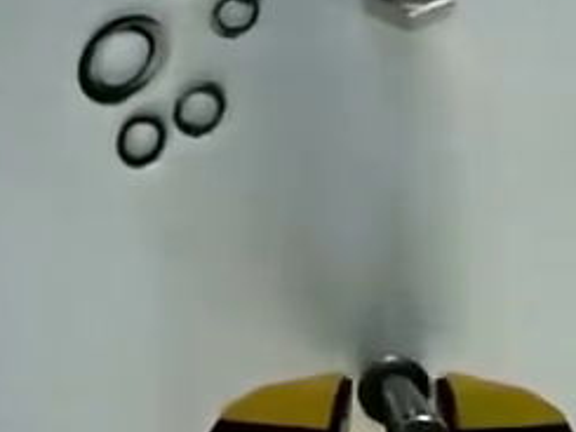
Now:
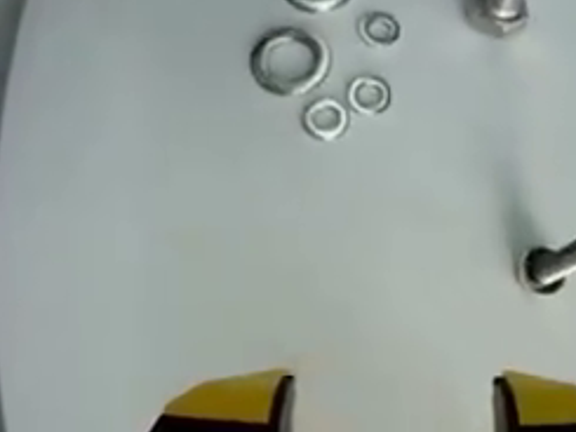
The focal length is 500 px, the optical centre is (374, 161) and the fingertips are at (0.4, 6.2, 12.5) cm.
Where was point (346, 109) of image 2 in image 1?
[169, 124]
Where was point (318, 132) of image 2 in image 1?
[130, 155]
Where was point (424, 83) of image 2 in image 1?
[282, 88]
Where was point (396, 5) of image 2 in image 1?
out of view
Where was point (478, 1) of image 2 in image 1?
out of view
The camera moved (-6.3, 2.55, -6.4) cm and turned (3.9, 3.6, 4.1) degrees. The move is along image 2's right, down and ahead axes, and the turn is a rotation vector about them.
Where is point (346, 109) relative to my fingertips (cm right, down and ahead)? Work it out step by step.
Same point in image 1: (169, 124)
Lens distortion: significant, but it mostly cancels in the depth
Without the rotation = (169, 124) rotated by (-3.9, -3.6, -4.1) degrees = (131, 174)
Disparity in x = 131 − 346 = -215 px
Pixels from centre = 131 − 374 = -243 px
Depth = (focal length × move right − pixels from centre × move ahead) ÷ disparity = (500 × (-6.3) − (-243) × (-6.4)) ÷ (-215) = (-3150 − 1555.2) ÷ (-215) = -4705.2 ÷ (-215) = 21.9 cm
Right of the camera = (x − centre x) × depth ÷ focal length = (346 − 374) × 21.9 ÷ 500 = -1.2 cm
Down from the camera = (y − centre y) × depth ÷ focal length = (109 − 161) × 21.9 ÷ 500 = -2.3 cm
From the fingertips = (right, down, depth) − fingertips = (-1.2, -2.3, 21.9) − (0.4, 6.2, 12.5) = (-1.6, -8.5, 9.4) cm
Would the fingertips close on that exact spot? no
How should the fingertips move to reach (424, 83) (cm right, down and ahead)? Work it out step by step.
Same point in image 1: (282, 88)
Lens distortion: small
Without the rotation = (282, 88) rotated by (-3.9, -3.6, -4.1) degrees = (246, 130)
Disparity in x = 246 − 424 = -178 px
Pixels from centre = 246 − 374 = -128 px
Depth = (focal length × move right − pixels from centre × move ahead) ÷ disparity = (500 × (-6.3) − (-128) × (-6.4)) ÷ (-178) = (-3150 − 819.2) ÷ (-178) = -3969.2 ÷ (-178) = 22.3 cm
Right of the camera = (x − centre x) × depth ÷ focal length = (424 − 374) × 22.3 ÷ 500 = 2.2 cm
Down from the camera = (y − centre y) × depth ÷ focal length = (83 − 161) × 22.3 ÷ 500 = -3.5 cm
From the fingertips = (right, down, depth) − fingertips = (2.2, -3.5, 22.3) − (0.4, 6.2, 12.5) = (1.8, -9.7, 9.8) cm
Would the fingertips close on that exact spot? no
